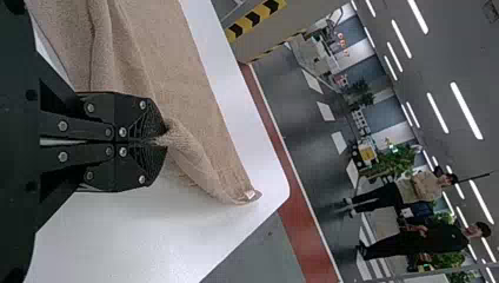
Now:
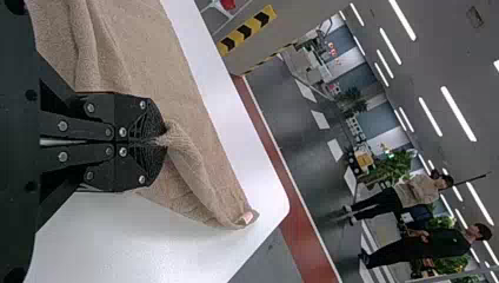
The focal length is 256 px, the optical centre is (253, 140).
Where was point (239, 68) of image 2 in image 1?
[246, 56]
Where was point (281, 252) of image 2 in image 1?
[280, 240]
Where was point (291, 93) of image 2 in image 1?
[297, 84]
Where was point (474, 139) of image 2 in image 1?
[481, 138]
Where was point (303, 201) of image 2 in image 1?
[304, 191]
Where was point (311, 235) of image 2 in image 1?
[310, 225]
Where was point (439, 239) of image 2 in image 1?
[438, 235]
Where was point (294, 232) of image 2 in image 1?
[294, 222]
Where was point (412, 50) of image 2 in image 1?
[423, 43]
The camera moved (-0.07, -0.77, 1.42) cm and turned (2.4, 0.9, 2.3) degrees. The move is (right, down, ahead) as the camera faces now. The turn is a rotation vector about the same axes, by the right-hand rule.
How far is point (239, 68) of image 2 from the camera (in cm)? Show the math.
In image 1: (246, 56)
Lens distortion: small
With the camera's turn undone = (246, 56) rotated by (-2.4, -0.9, -2.3) degrees = (239, 68)
Disparity in x = 239 − 239 = 0 px, too small to triangulate
Depth by eye ≈ 292.2 cm
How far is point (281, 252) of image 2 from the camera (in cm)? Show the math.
In image 1: (280, 240)
Lens distortion: small
With the camera's turn undone = (280, 240) rotated by (-2.4, -0.9, -2.3) degrees = (281, 251)
Disparity in y = 251 − 252 = -1 px, too small to triangulate
Depth by eye ≈ 209.6 cm
